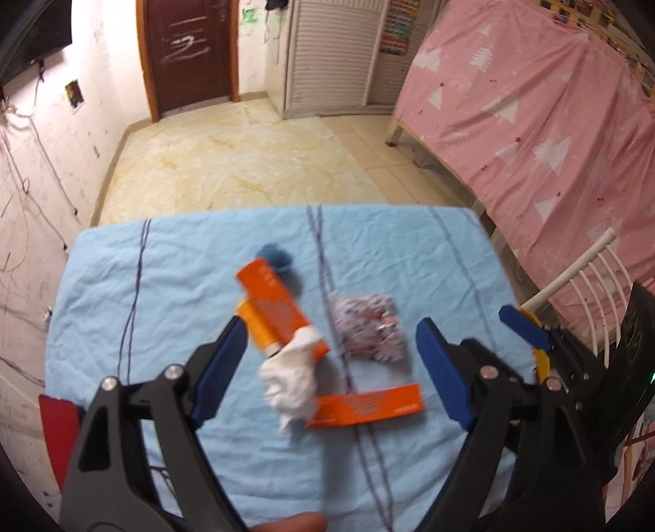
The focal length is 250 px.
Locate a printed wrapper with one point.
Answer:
(371, 327)

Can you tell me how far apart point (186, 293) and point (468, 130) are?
1544 millimetres

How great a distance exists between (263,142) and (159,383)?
6.076ft

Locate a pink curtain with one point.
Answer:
(552, 122)

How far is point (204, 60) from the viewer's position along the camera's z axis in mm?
1520

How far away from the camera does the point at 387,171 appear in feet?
5.329

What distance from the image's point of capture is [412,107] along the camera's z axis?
57.02 inches

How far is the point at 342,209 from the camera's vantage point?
11.73 inches

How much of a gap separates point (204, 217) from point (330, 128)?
6.174 ft

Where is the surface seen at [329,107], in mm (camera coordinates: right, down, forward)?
(-18, -1329, 1929)

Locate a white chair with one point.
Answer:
(589, 278)

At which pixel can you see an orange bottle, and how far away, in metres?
[255,327], 0.195 metres

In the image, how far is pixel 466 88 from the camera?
1.060 m

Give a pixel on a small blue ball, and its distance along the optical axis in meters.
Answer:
(276, 256), 0.219 meters

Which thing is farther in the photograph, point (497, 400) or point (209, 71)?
point (209, 71)

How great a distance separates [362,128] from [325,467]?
2215 mm

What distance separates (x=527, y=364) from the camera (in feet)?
0.705

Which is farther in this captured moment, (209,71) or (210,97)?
(210,97)

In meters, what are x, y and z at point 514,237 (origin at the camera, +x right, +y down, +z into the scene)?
(0.968, -0.116, 1.075)

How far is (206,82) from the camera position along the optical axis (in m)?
1.720

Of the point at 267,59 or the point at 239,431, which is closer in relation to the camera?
the point at 239,431

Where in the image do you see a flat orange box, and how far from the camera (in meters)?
(369,404), 0.163 meters

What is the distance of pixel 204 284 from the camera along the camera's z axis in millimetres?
220
